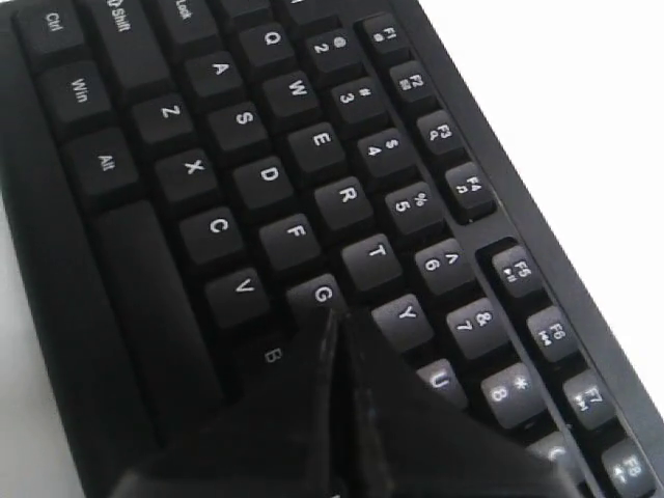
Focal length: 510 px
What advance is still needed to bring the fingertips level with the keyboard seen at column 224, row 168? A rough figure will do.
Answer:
4 cm
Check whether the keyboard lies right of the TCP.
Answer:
no
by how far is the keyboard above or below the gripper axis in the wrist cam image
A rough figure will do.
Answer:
up: 4 cm
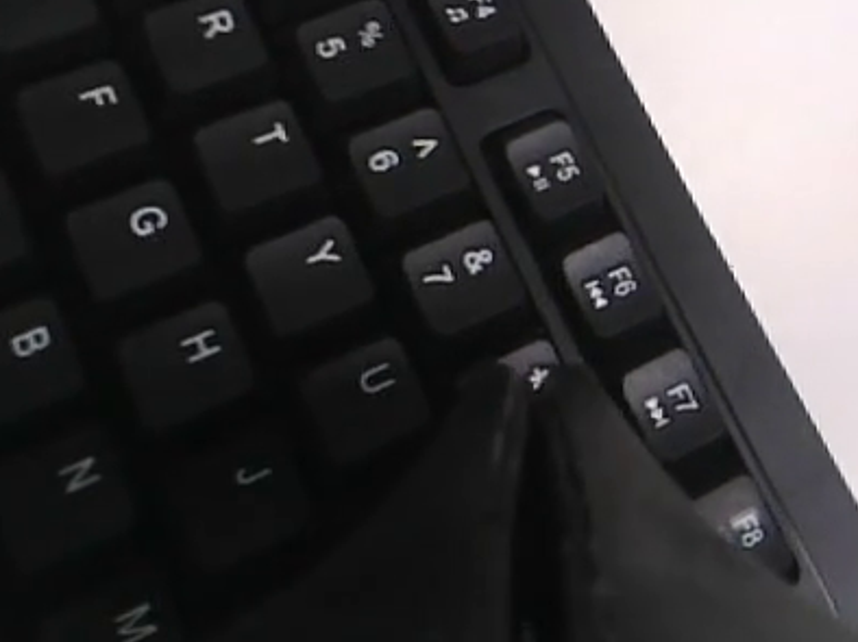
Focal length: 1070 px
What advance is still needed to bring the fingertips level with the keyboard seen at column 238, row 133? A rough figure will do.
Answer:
4 cm
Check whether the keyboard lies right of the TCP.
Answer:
no
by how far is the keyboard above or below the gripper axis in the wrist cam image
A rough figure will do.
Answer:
up: 3 cm
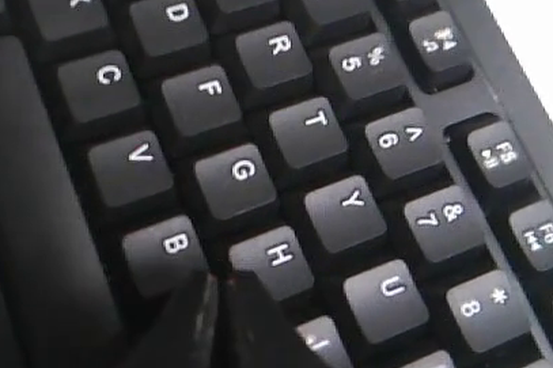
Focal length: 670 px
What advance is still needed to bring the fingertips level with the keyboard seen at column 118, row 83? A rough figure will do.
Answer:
3 cm
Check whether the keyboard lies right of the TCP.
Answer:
no
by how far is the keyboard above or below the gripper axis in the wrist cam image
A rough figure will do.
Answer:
up: 4 cm
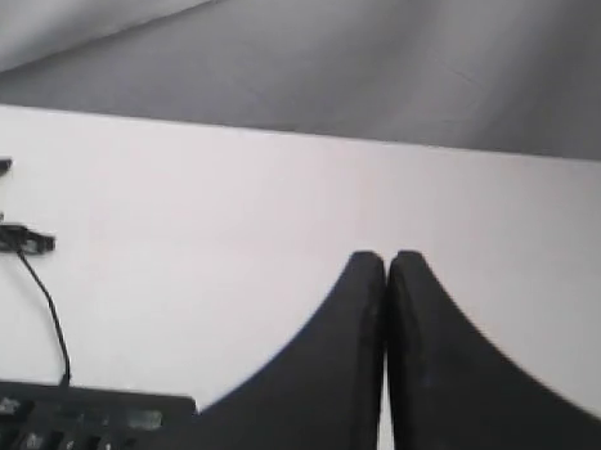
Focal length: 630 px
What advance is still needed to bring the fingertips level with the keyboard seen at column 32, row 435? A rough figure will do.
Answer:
16 cm
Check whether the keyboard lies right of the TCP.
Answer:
no
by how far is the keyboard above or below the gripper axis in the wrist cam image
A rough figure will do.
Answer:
down: 18 cm
